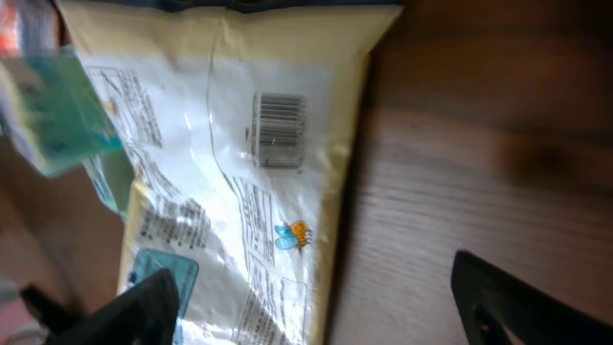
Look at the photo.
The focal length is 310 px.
Question: alignment move for the green packet at pixel (58, 127)? Tell me briefly.
Answer: Move 0.106 m to the left and 0.033 m up.

Question: 0.045 m forward along the gripper axis — would that still leave it short of the green packet at pixel (58, 127)?
Answer: Yep

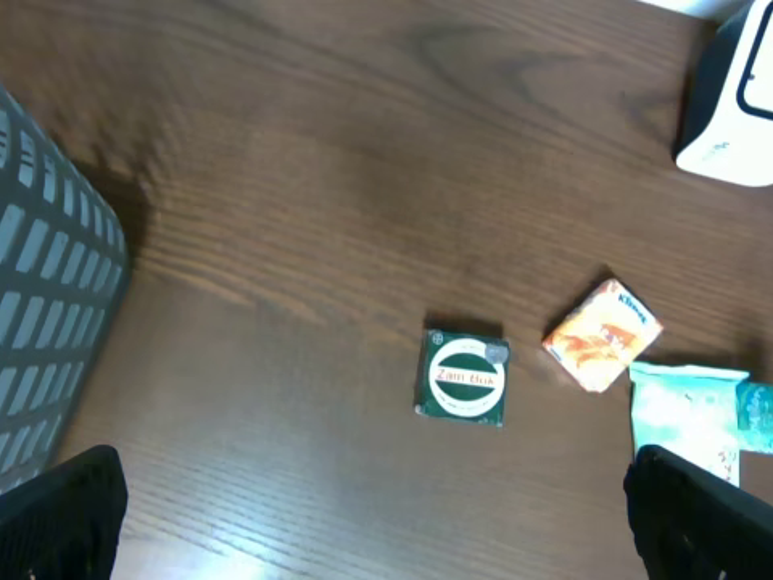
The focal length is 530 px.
Question: 0.2 m forward along the gripper axis — would that still leave it short of the orange packet at pixel (609, 331)?
Answer: Yep

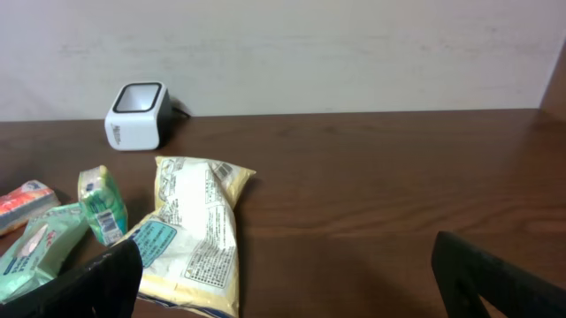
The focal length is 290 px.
Question: 0.089 m forward along the gripper axis — would that still leave it short of the green packet at pixel (32, 260)?
Answer: Yep

